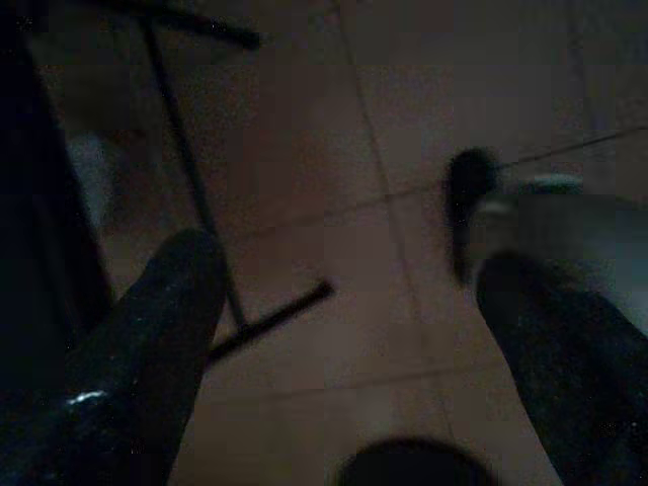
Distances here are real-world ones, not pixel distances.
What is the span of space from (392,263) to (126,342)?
2.051 feet

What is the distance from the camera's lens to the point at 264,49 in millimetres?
655

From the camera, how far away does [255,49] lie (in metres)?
0.652

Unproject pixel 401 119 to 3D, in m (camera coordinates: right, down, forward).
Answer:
(0.110, -0.183, 0.615)

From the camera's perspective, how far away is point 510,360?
0.088 metres

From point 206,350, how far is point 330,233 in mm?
597

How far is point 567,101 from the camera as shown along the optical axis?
562mm

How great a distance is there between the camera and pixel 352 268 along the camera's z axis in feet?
2.256

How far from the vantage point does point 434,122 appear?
0.604 m

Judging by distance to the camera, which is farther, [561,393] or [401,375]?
[401,375]

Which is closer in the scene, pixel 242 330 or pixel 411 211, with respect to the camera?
pixel 242 330

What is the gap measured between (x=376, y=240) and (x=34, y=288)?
0.473 metres

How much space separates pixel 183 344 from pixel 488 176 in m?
0.593

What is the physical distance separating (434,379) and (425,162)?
358 mm

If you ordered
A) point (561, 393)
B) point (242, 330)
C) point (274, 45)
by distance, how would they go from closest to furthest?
point (561, 393) < point (242, 330) < point (274, 45)

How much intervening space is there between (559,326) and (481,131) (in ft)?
1.900

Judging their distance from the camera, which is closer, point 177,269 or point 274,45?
point 177,269

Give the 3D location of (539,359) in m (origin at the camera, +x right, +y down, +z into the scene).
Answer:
(0.039, 0.022, 0.076)

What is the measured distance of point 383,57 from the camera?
0.609 meters

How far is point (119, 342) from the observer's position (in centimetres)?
6.1

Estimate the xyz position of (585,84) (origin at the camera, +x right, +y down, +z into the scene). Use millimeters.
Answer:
(349, -214, 554)

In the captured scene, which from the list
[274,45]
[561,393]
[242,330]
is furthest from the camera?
[274,45]

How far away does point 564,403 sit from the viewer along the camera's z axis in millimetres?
69
